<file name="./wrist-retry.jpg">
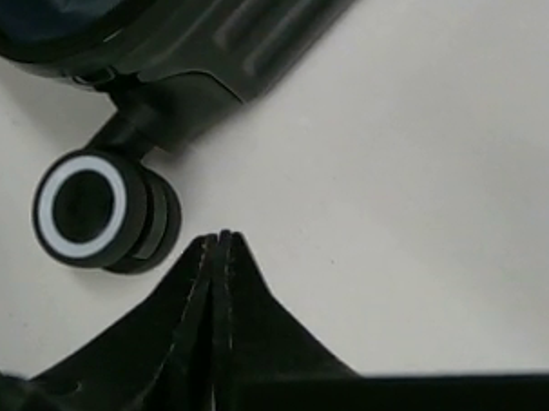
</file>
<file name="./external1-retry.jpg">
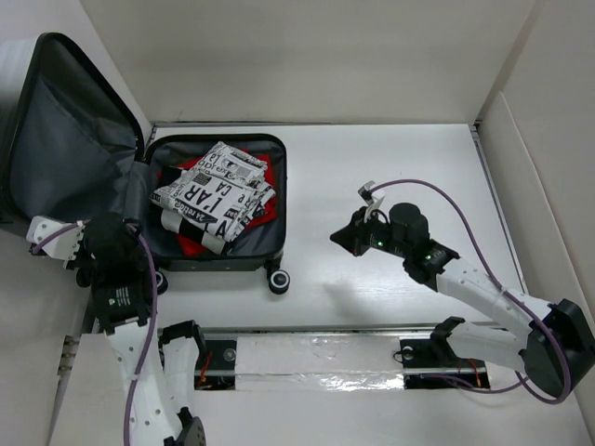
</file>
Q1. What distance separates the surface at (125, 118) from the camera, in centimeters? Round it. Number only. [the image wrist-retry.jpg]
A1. 32

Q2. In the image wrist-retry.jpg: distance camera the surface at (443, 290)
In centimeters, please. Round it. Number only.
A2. 29

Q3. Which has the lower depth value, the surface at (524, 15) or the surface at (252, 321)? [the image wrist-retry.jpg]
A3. surface at (252, 321)

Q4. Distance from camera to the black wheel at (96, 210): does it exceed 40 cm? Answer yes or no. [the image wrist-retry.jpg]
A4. no

